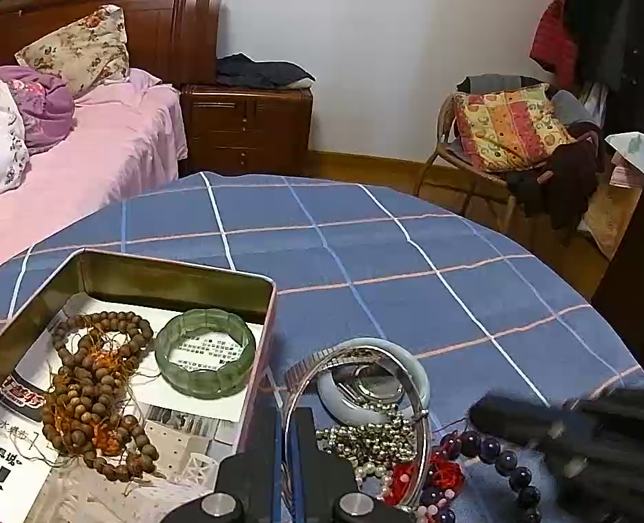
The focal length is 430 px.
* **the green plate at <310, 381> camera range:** no green plate in this image
